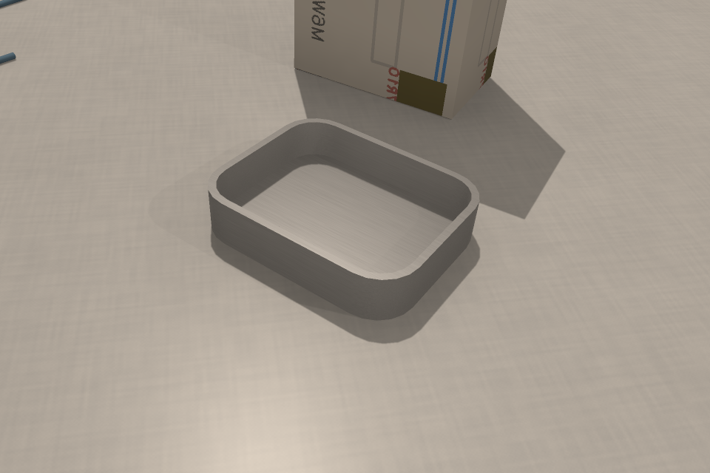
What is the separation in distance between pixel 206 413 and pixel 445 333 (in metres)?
0.085

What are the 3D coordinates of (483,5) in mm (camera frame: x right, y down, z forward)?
(61, -110, 327)

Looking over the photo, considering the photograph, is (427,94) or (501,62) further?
(501,62)

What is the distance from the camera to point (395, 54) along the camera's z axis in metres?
0.346

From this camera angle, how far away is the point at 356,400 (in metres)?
0.216

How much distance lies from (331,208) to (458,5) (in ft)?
0.376

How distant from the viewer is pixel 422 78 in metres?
0.346

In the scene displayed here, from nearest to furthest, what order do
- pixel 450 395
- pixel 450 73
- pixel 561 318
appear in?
pixel 450 395 → pixel 561 318 → pixel 450 73

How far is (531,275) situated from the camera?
26.6 centimetres

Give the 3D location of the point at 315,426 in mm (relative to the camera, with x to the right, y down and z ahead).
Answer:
(-12, 58, 208)

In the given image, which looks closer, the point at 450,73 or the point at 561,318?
the point at 561,318

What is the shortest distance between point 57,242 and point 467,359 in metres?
0.160

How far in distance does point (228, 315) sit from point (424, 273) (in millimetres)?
71

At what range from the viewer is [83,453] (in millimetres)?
196

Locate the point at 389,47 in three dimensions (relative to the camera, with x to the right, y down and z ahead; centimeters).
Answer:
(1.7, -9.5, 34.5)

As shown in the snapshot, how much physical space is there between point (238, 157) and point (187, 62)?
0.423 ft

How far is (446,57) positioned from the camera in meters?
0.332

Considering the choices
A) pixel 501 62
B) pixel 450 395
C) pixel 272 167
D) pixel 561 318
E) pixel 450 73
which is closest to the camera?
pixel 450 395

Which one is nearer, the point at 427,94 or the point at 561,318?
the point at 561,318

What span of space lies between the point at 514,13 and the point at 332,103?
18.0 cm

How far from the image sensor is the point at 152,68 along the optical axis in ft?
1.224

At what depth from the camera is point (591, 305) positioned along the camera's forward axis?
255 mm

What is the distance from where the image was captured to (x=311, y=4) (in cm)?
35.4
